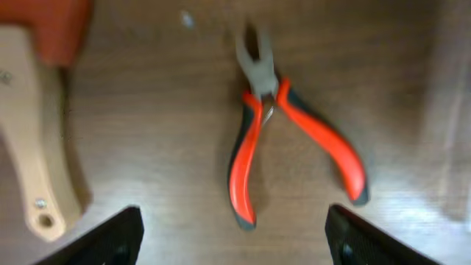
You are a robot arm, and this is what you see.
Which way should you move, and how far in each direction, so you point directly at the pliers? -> Right 1.7 centimeters; up 4.1 centimeters.
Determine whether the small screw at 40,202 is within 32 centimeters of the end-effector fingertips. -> Yep.
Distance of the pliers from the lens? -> Roughly 11.8 centimeters.
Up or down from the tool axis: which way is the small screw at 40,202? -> Down.
